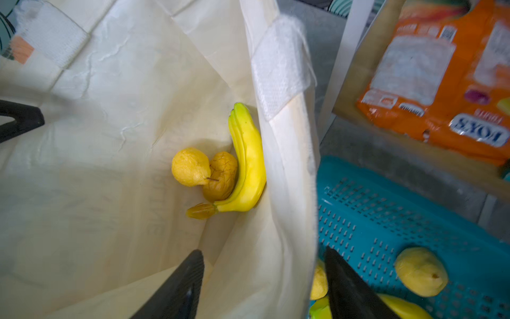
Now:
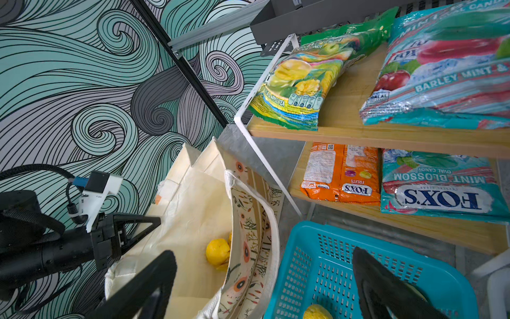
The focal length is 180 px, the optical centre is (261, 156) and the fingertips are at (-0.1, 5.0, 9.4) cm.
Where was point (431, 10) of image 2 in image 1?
out of view
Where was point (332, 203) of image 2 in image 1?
[412, 142]
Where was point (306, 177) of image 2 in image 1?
[380, 84]
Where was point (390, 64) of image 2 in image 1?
out of view
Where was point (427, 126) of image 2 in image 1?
out of view
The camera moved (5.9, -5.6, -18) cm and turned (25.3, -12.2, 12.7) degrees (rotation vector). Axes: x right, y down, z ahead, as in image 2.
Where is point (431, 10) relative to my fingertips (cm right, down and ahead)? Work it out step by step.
Same point in image 1: out of view, so can't triangulate
Depth by eye ≈ 17.7 cm
Right of the camera ≈ 16.8 cm
Down from the camera ≈ -13.6 cm
Offset = (right, down, depth) − fingertips = (16.8, -13.6, 17.7) − (-0.1, 5.0, 9.4) = (16.9, -18.6, 8.3) cm
Would the fingertips close on that exact spot? no
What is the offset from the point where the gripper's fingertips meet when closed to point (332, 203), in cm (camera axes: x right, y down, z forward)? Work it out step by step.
Same point in image 1: (412, 142)
Lens distortion: small
Without the rotation = (412, 142) rotated by (-25.3, 12.2, -12.7) degrees = (498, 182)
Parallax in x = 498 − 332 = 166 px
Pixels from centre = 498 − 261 = 237 px
Depth = (focal length × move right − pixels from centre × move ahead) / parallax = (180 × 5.9 − 237 × (-18)) / 166 = (1062 − (-4266)) / 166 = 5328 / 166 = 32.1 cm
Right of the camera ≈ 12.6 cm
Down from the camera ≈ 7.7 cm
Offset = (right, down, depth) − fingertips = (12.6, 7.7, 32.1) − (-0.1, 5.0, 9.4) = (12.7, 2.7, 22.7) cm
Would the fingertips close on that exact spot? no
